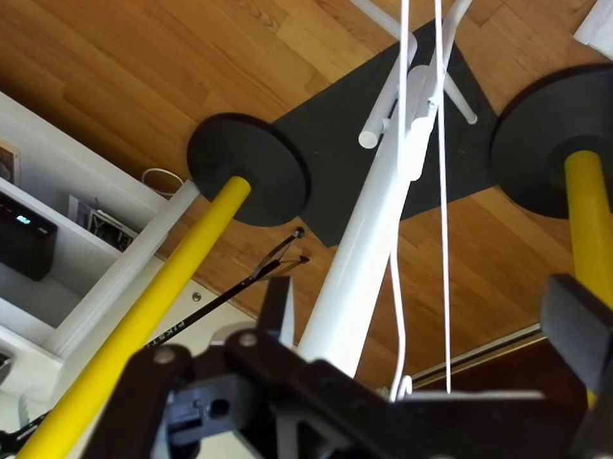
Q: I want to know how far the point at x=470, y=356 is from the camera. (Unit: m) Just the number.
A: 1.491
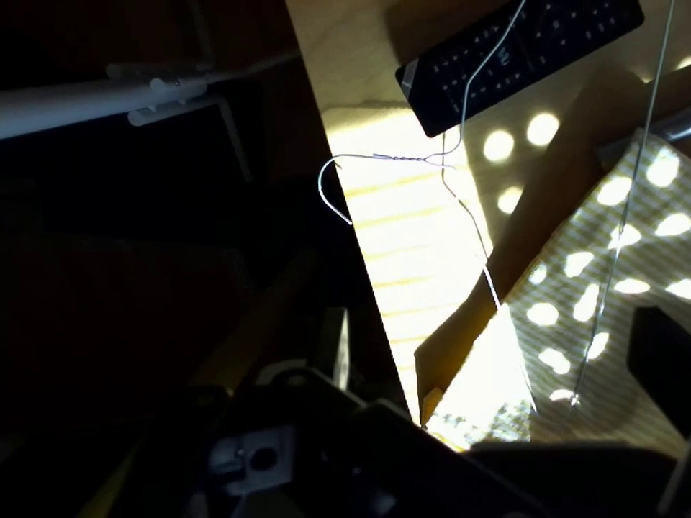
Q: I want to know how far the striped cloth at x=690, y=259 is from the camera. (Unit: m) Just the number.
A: 0.364
